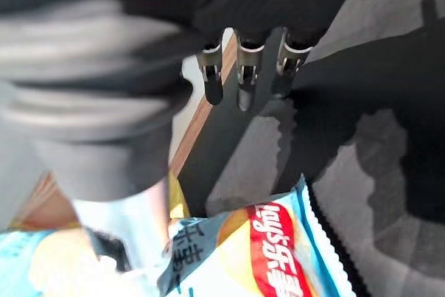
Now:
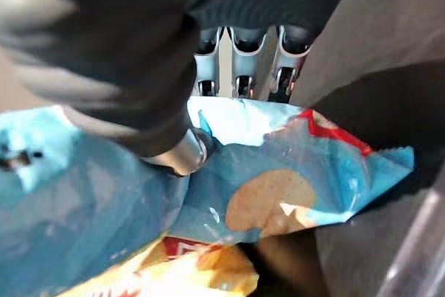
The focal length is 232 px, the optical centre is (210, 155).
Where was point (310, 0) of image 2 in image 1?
on the gripper
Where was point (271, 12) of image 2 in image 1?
on the gripper
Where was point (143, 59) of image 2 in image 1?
on the gripper
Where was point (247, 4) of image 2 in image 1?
on the gripper
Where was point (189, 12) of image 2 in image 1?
on the gripper
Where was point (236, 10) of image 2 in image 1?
on the gripper
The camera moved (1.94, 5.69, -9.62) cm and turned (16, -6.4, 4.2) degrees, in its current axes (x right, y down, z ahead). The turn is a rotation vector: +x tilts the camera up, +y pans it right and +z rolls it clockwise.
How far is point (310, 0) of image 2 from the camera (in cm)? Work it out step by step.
In image 1: it moves with the camera, so can't triangulate
Depth by eye ≈ 7.1 cm
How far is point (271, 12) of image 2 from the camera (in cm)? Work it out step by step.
In image 1: it moves with the camera, so can't triangulate
Depth by eye ≈ 7.4 cm
